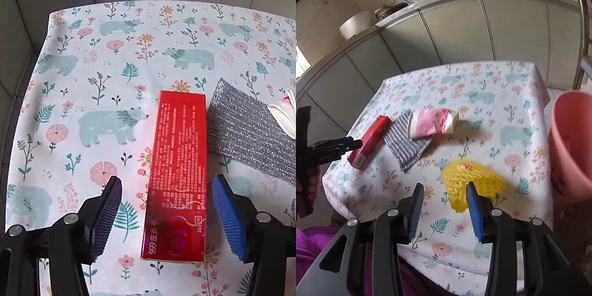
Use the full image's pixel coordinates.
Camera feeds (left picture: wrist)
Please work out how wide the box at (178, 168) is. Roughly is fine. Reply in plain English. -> The breadth of the box at (178, 168) is about 4 centimetres.
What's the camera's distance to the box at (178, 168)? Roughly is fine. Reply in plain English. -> From where the picture was taken, the box at (178, 168) is about 14 centimetres away.
